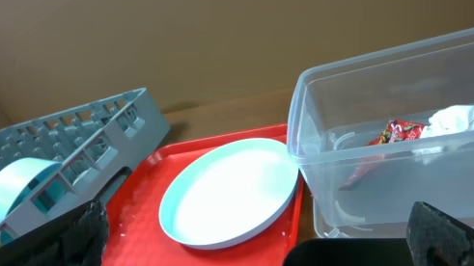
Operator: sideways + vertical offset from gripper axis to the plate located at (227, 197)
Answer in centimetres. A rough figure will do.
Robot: Left: 4 centimetres, down: 20 centimetres.
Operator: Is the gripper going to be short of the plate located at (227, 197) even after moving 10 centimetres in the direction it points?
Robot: Yes.
